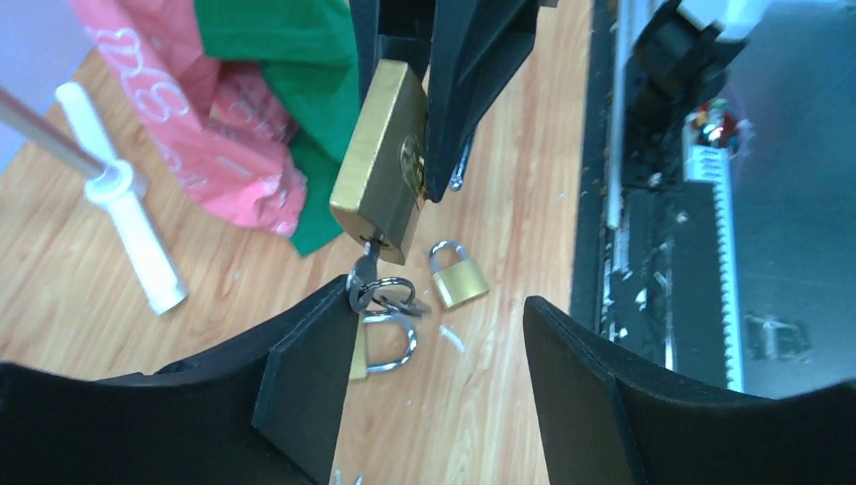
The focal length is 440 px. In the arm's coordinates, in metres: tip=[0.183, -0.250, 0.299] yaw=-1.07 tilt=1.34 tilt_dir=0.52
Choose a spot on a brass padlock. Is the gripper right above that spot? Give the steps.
Brass padlock: at (379, 189)
Spot straight below the gripper: (458, 406)
Offset right in the image ≈ -0.011 m
Offset up in the image ≈ 0.015 m
Image right, in the arm's axes = (cos(yaw), sin(yaw)) = (cos(-1.07), sin(-1.07)) = (0.480, -0.877)
Image up, in the arm's axes = (-sin(yaw), cos(yaw)) = (0.877, 0.480)
Move = offset right × image right + offset up × image up = -0.011 × (0.480, -0.877) + 0.015 × (0.877, 0.480) = (0.008, 0.017) m
Target = tip + move = (0.183, -0.250) + (0.008, 0.017) = (0.191, -0.233) m
Length of the move = √(0.008² + 0.017²) = 0.019 m
Lined up (within 0.02 m)? 0.019 < 0.02, so yes
